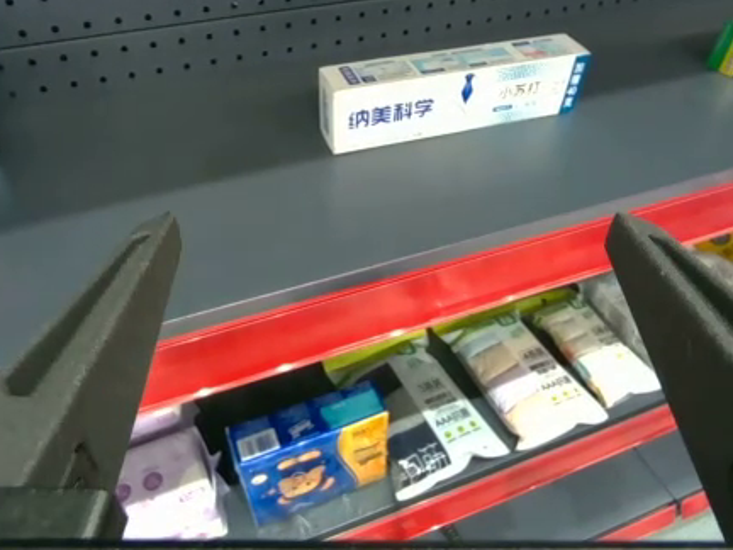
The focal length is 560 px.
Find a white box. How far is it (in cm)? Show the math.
Location: (455, 95)
Endpoints: (449, 49), (460, 131)
Size in the image = √((460 - 449)² + (131 - 49)²) = 83 px
Physical size ≈ 6.6 cm
Depth = focal length × physical size / size in the image = 560 × 6.6 / 83 = 44.5 cm
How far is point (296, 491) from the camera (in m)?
0.606
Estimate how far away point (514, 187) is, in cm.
40.6
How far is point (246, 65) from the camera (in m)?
0.547
